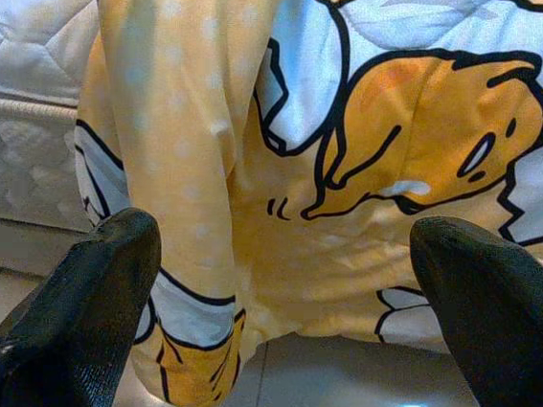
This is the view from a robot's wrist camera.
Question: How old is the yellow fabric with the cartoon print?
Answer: Can't tell from the photo.

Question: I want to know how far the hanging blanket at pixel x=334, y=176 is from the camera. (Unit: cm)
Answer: The distance from the camera to the hanging blanket at pixel x=334, y=176 is 27.1 centimetres.

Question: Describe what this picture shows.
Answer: Two dark gripper fingers are in front of a yellow cloth with a cartoon character print, which hangs beside a white quilted mattress-like surface.

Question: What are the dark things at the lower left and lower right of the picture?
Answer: The gripper's fingers

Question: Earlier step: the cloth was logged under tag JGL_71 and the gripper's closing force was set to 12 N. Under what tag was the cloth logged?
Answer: The cloth was logged under tag JGL_71.

